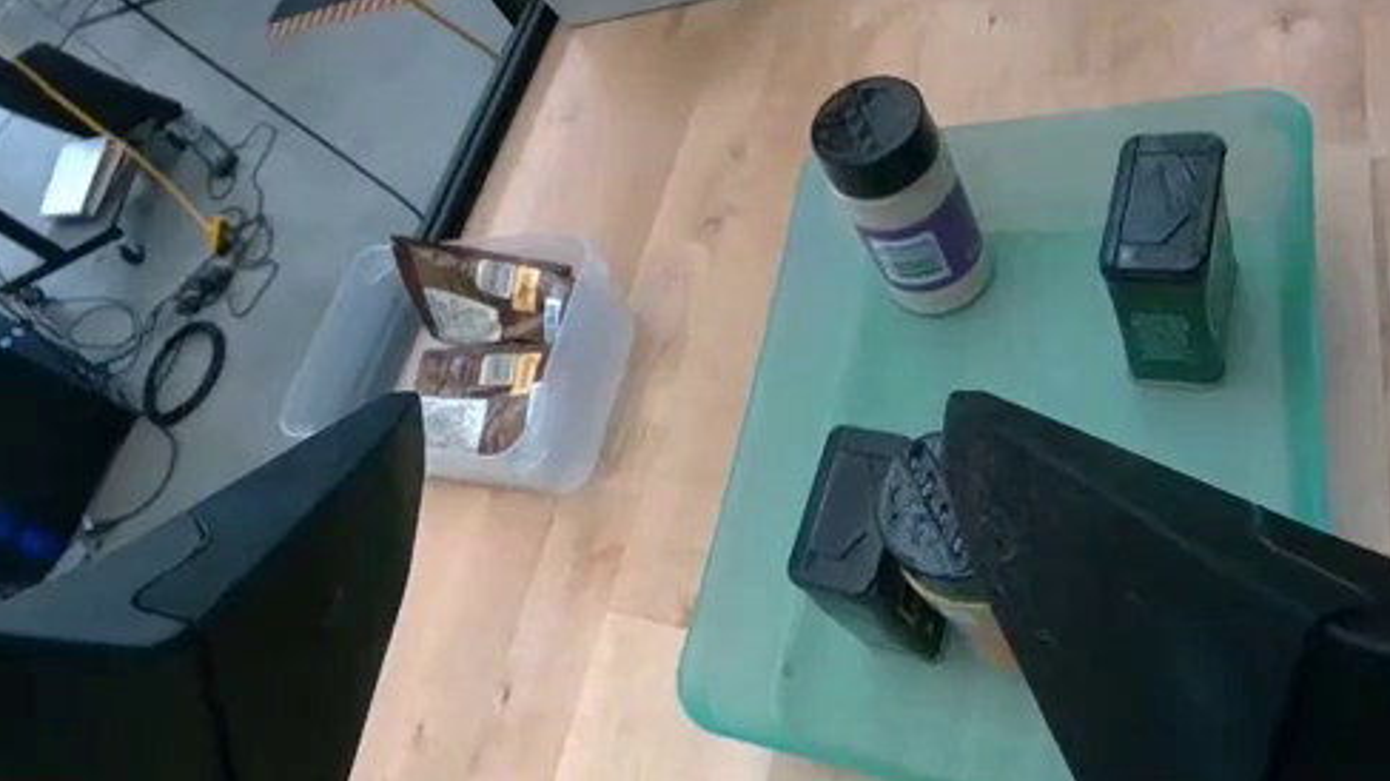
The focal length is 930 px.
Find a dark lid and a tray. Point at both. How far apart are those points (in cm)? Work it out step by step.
Dark lid: at (873, 126), depth ~ 34.6 cm
Tray: at (921, 725), depth ~ 33.2 cm
Offset across the image ~ 21.9 cm
Depth offset = 34.6 - 33.2 = 1.4 cm
Distance = sqrt(offset across the image**2 + depth offset**2) = sqrt(21.9**2 + 1.4**2) = 21.9 cm
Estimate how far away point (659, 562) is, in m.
0.425
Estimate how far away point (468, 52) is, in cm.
253.4
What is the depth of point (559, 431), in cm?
45.5
